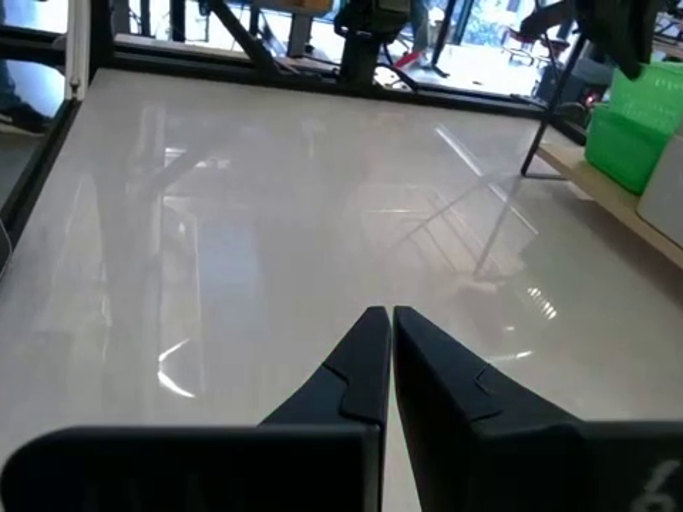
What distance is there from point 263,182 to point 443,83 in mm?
458

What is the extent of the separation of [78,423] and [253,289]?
133 mm

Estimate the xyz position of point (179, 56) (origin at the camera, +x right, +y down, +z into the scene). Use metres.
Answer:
(-0.222, -0.275, 0.649)

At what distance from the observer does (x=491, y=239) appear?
444mm

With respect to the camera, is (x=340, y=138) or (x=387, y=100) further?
(x=387, y=100)

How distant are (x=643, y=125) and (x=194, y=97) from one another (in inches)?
20.55

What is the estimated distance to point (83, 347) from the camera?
264mm

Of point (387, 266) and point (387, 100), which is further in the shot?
point (387, 100)

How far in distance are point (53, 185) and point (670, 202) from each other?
53.9cm

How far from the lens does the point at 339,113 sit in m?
0.648

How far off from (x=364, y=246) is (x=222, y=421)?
0.648ft

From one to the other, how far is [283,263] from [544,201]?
0.345 meters

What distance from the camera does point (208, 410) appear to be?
0.246 metres

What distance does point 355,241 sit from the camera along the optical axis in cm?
39.9

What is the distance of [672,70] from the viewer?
0.453 m

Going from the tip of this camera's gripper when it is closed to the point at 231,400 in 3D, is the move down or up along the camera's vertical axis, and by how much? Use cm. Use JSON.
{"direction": "down", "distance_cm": 5.9}

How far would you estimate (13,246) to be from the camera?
1.042 feet

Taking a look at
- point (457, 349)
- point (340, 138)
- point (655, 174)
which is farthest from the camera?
point (340, 138)

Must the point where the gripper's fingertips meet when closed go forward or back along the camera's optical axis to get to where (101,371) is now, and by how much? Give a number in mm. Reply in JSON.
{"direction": "forward", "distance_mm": 144}

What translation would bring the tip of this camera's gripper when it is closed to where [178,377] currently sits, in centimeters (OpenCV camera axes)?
(-10.4, 4.8, 15.0)

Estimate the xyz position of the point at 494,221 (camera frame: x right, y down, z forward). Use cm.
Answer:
(15.8, -3.6, 47.5)

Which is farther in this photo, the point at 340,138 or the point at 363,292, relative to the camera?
the point at 340,138

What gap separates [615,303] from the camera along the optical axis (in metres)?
0.398

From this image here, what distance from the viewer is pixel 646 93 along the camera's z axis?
475mm

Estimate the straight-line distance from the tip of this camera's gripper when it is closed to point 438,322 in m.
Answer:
0.236

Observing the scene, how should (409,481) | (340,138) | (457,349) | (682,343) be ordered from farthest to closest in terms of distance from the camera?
(340,138), (682,343), (409,481), (457,349)

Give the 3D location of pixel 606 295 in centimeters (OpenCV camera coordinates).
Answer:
(23.7, 3.5, 40.6)
